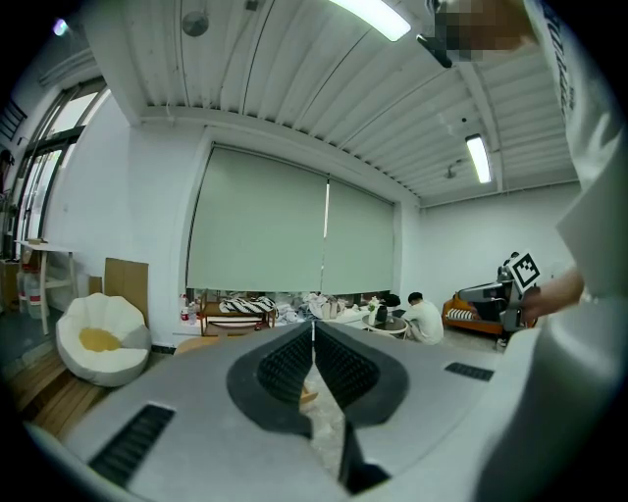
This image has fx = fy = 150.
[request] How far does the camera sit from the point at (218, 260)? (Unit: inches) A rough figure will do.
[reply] approximately 61 in
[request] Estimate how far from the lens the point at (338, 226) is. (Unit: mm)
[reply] approximately 2302 mm
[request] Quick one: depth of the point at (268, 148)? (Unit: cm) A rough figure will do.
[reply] approximately 170 cm
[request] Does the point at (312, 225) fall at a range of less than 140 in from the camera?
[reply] yes
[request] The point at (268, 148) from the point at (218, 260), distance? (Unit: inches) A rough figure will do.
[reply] approximately 62 in
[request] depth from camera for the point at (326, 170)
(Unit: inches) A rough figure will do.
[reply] approximately 85 in
